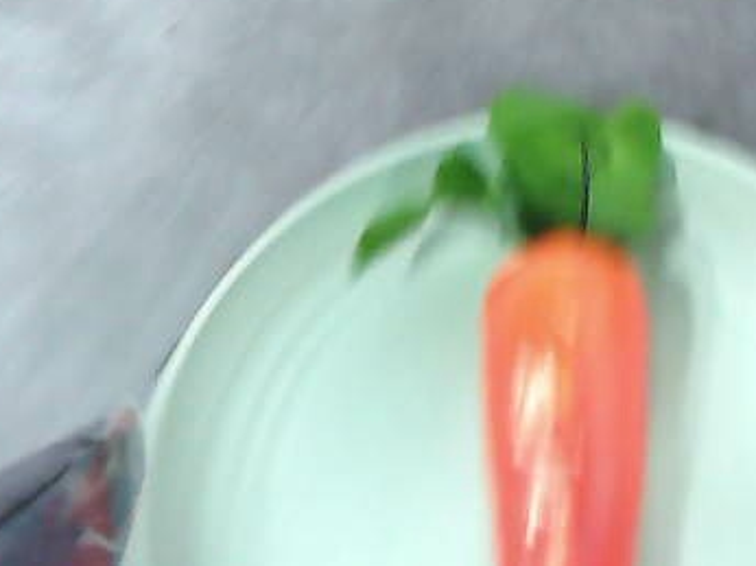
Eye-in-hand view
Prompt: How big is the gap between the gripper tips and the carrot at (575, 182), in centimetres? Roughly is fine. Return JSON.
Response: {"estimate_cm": 11}

